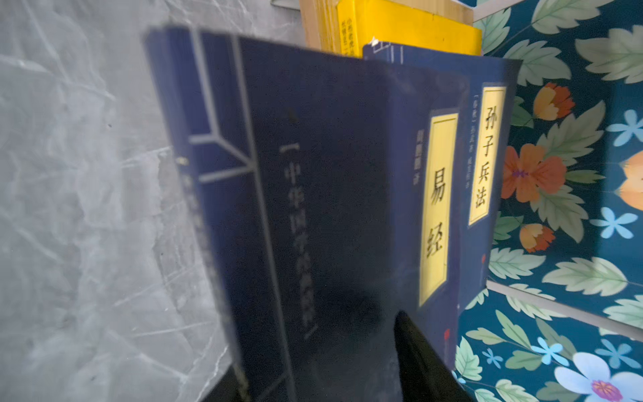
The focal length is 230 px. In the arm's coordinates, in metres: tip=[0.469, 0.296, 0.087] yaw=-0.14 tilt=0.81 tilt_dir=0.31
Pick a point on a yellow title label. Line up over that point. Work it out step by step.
Yellow title label: pixel (490, 116)
Where the gripper would land: (333, 323)
Gap right in the picture ≈ 0.122 m
Gap up in the picture ≈ 0.089 m
Picture right, in the arm's axes = (cos(yaw), sin(yaw)) = (cos(-0.14), sin(-0.14)) = (0.990, -0.140)
Picture up, in the arm's axes = (-sin(yaw), cos(yaw)) = (0.140, 0.990)
Move = gap right * picture right + gap up * picture up = 0.122 * (0.990, -0.140) + 0.089 * (0.140, 0.990) = (0.133, 0.071) m
Target = tip + move = (0.469, 0.296) + (0.133, 0.071) = (0.602, 0.367) m
Length of the move = sqrt(0.133^2 + 0.071^2) = 0.151 m
Lined up already (within 0.02 m)? 0.151 >= 0.02, so no
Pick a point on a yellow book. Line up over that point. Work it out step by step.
Yellow book: pixel (382, 20)
Where the gripper would land: (333, 323)
Gap right in the picture ≈ 0.045 m
Gap up in the picture ≈ 0.128 m
Picture right, in the arm's axes = (cos(yaw), sin(yaw)) = (cos(-0.14), sin(-0.14)) = (0.990, -0.140)
Picture up, in the arm's axes = (-sin(yaw), cos(yaw)) = (0.140, 0.990)
Move = gap right * picture right + gap up * picture up = 0.045 * (0.990, -0.140) + 0.128 * (0.140, 0.990) = (0.062, 0.120) m
Target = tip + move = (0.469, 0.296) + (0.062, 0.120) = (0.531, 0.416) m
Length of the move = sqrt(0.062^2 + 0.120^2) = 0.135 m
Lined up already (within 0.02 m)? 0.135 >= 0.02, so no
